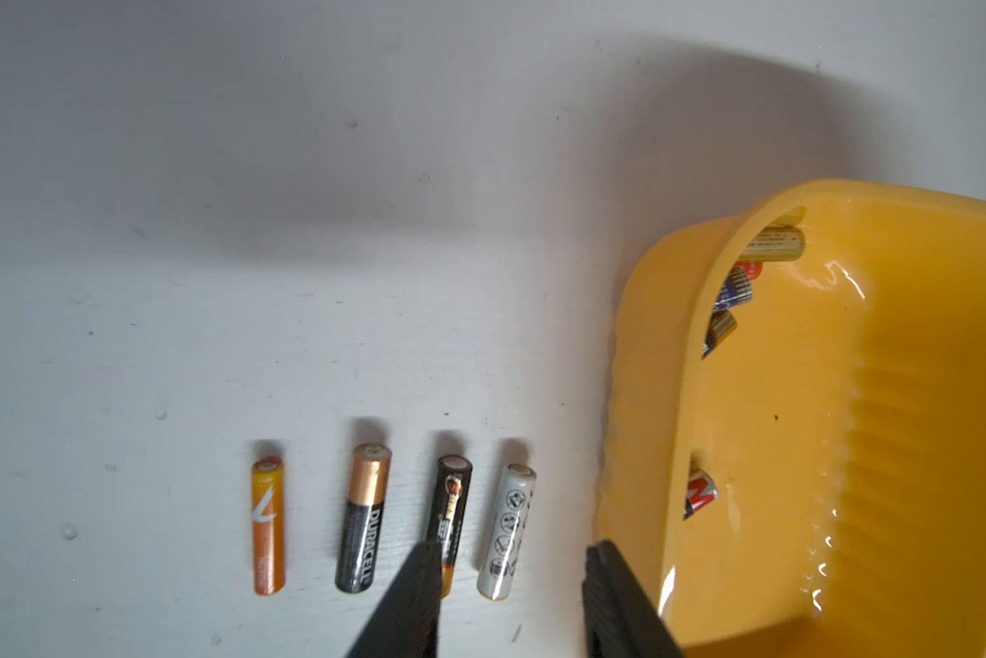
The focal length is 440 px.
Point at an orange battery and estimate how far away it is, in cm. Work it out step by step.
Position in the image: (268, 523)
Endpoints: (267, 456), (269, 594)
Span in pixels = √((269 − 267)² + (594 − 456)²) = 138 px
Real span ≈ 4.6 cm
Distance = focal length × real span ÷ span in pixels = 440 × 4.6 ÷ 138 = 14.7 cm
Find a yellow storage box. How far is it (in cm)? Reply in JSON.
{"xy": [954, 402], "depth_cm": 19.0}
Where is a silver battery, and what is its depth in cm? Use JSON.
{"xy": [507, 531], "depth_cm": 17.2}
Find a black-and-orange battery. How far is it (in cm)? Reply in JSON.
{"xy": [452, 509], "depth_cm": 16.5}
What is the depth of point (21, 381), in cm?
13.6
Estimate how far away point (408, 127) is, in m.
0.157
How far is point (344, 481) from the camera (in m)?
0.166
